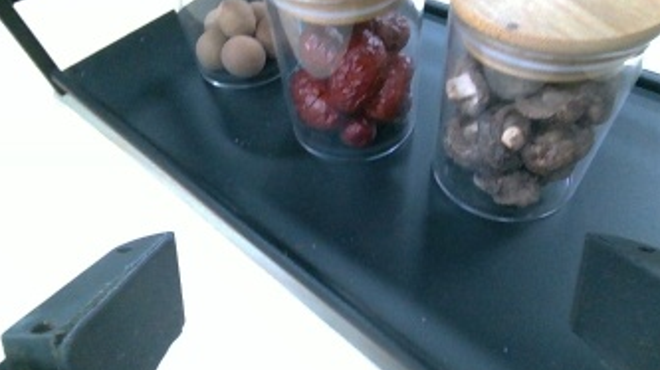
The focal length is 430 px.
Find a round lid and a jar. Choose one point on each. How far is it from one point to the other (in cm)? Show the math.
Round lid: pixel (559, 18), depth ≈ 12.0 cm
Jar: pixel (345, 28), depth ≈ 15.8 cm
Offset in the image plane ≈ 6.1 cm
Depth offset = 15.8 - 12.0 = 3.8 cm
Distance = √(offset in the image plane² + depth offset²) = √(6.1² + 3.8²) = 7.2 cm
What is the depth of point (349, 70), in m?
0.175
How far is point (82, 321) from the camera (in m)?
0.062
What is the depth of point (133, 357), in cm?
7.5
